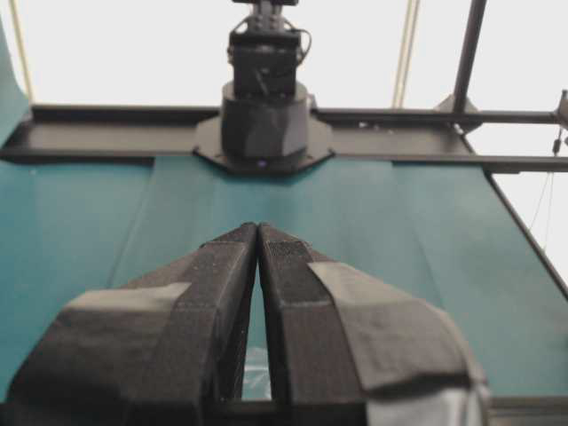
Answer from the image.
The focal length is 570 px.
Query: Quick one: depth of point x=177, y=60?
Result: 144.9 cm
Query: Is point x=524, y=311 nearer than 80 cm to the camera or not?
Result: yes
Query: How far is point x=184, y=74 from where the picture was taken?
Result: 146.5 cm
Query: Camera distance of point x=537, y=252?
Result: 66.9 cm
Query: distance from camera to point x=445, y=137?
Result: 95.2 cm
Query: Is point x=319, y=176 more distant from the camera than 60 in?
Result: no
